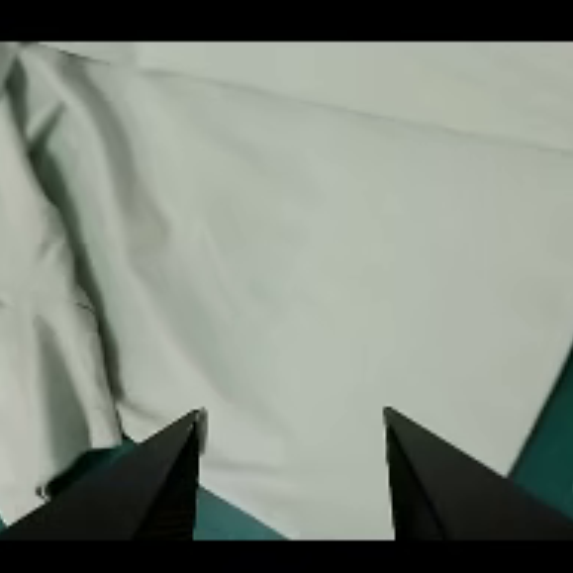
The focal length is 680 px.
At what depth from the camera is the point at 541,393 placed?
34.2 cm

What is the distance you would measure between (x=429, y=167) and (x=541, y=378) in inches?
4.79

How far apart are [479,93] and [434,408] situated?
163 mm

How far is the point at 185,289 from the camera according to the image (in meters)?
0.415

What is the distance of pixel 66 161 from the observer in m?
0.448

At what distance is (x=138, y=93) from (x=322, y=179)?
0.447 ft

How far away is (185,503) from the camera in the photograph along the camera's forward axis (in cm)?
14.4

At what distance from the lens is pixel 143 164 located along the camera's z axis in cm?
42.7

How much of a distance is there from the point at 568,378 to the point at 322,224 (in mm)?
150

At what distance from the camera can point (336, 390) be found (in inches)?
14.98

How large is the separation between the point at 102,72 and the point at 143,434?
0.768ft

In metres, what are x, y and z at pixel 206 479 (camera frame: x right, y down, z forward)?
(-0.049, 0.119, 0.411)

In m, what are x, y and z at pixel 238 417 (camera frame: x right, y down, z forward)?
(-0.028, 0.078, 0.402)

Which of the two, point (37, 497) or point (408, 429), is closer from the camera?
point (408, 429)

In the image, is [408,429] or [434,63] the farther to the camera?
[434,63]

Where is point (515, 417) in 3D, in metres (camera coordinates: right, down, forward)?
(0.115, 0.066, 0.346)

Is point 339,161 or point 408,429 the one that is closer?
point 408,429

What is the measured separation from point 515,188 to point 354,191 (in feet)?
0.269

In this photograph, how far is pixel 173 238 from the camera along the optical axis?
0.418m

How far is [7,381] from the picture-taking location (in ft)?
1.507

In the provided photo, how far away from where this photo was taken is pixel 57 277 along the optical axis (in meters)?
0.443
